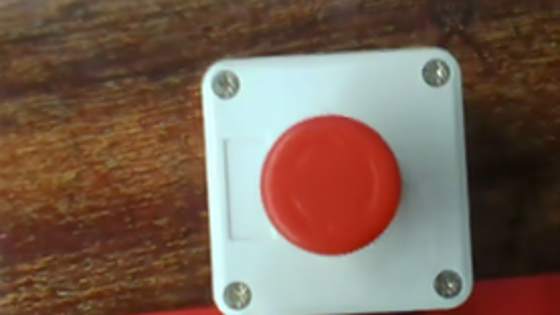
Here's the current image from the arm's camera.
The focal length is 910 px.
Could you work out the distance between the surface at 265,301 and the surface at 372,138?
6.0 cm
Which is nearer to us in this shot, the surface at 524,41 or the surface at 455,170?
the surface at 455,170
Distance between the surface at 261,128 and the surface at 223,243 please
3.3 cm
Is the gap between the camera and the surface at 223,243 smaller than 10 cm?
no
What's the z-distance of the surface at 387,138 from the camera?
24.7 cm
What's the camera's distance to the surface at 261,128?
25.2 cm
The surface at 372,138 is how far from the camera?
22.1 cm
